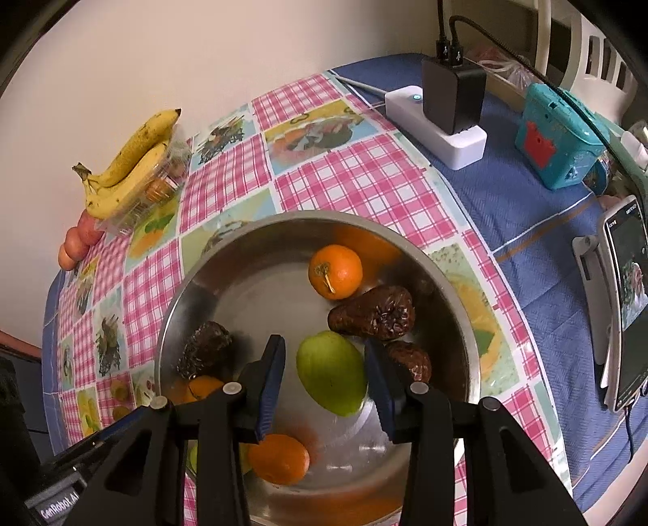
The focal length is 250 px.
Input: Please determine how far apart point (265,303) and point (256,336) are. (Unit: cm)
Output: around 2.7 cm
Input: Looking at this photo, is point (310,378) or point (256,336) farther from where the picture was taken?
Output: point (256,336)
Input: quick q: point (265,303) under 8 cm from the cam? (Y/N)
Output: N
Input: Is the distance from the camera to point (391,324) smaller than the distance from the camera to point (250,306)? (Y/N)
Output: Y
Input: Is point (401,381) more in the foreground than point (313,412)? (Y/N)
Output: Y
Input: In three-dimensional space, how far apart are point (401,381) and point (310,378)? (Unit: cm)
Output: around 5.0 cm
